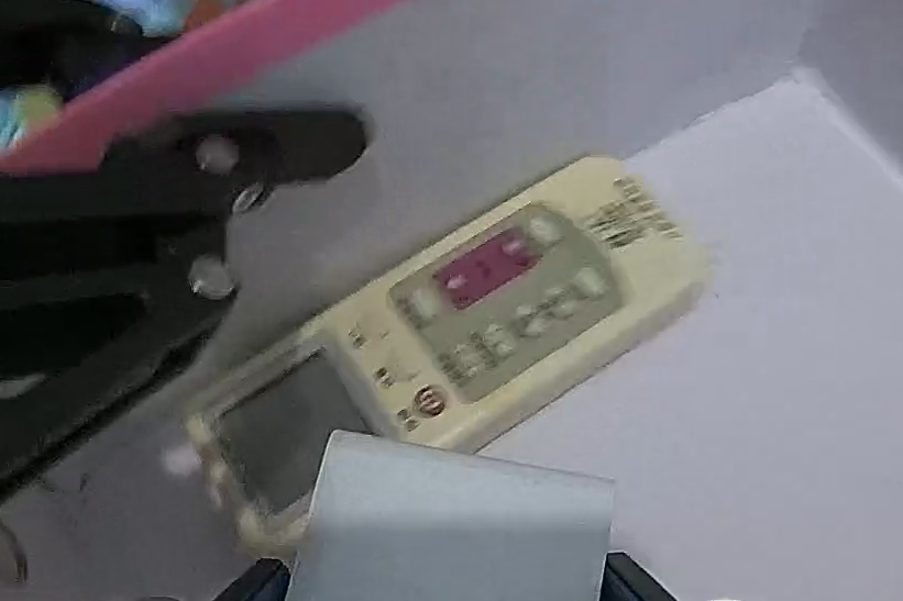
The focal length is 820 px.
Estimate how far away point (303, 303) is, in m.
0.220
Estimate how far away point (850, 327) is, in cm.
23.1
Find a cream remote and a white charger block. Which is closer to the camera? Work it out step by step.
Cream remote: at (464, 340), depth ≈ 21.9 cm
White charger block: at (447, 578), depth ≈ 12.8 cm
Compare the depths: 12.8 < 21.9
Closer: white charger block
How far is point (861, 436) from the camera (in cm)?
21.8
